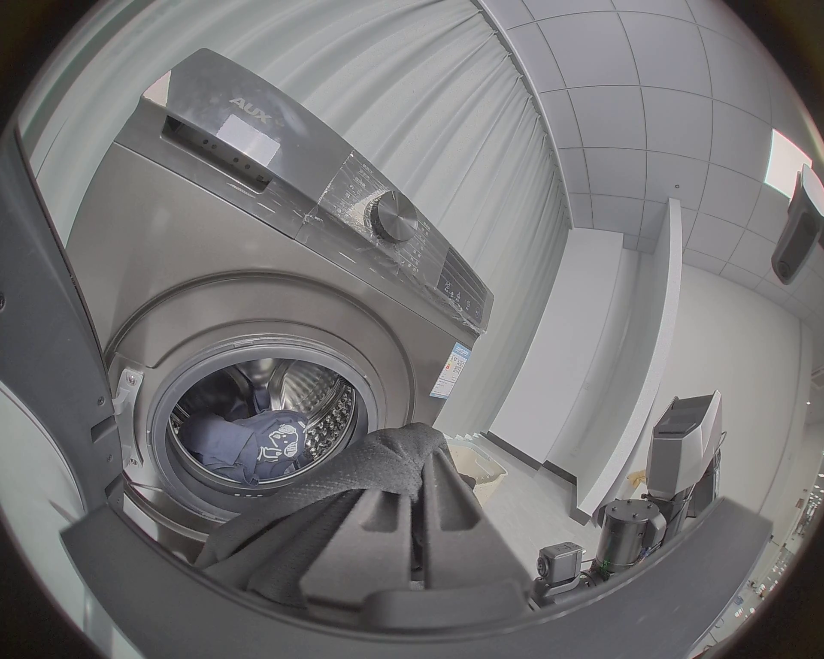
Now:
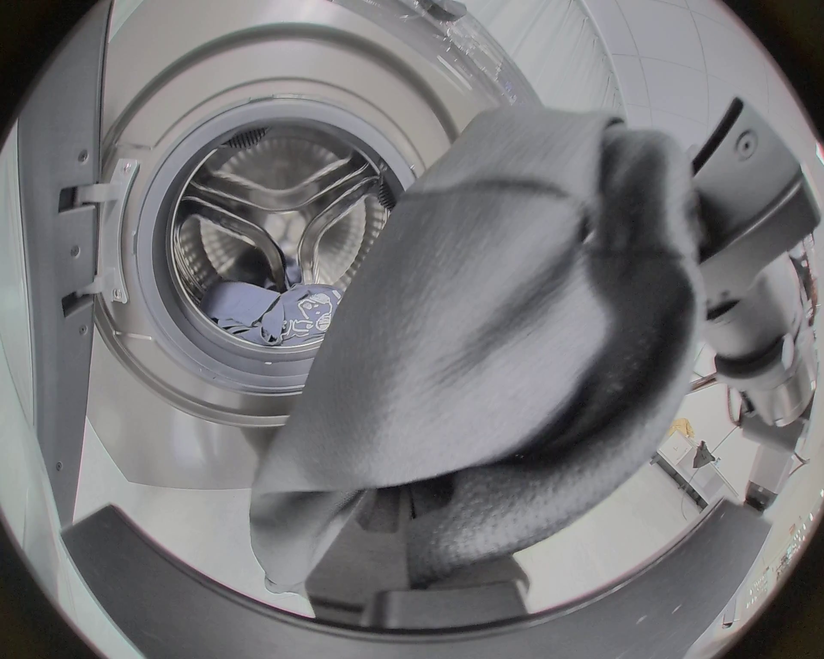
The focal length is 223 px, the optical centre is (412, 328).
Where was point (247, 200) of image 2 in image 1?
hidden
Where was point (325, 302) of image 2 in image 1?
[292, 432]
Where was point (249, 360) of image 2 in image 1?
[235, 496]
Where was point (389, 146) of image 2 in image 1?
[345, 365]
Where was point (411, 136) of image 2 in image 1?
[363, 349]
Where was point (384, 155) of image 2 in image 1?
[342, 373]
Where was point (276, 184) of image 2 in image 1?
hidden
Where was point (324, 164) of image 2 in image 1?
hidden
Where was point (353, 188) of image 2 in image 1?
hidden
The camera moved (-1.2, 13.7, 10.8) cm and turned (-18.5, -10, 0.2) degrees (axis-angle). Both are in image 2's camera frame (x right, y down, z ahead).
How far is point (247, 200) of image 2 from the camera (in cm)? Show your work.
In image 1: hidden, so can't triangulate
Estimated depth ≈ 33.5 cm
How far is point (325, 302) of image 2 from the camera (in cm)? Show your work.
In image 1: (292, 432)
Lens distortion: too large to triangulate
Estimated depth ≈ 44.4 cm
